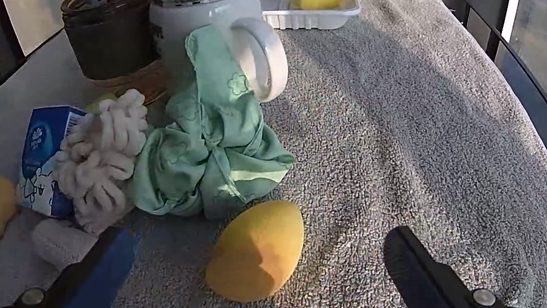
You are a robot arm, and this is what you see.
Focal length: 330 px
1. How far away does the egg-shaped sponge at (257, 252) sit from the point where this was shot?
13.5 cm
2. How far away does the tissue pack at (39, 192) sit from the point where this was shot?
17.7 cm
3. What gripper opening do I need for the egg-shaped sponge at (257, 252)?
3.7 cm
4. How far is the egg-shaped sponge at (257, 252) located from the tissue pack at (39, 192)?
14.9 cm
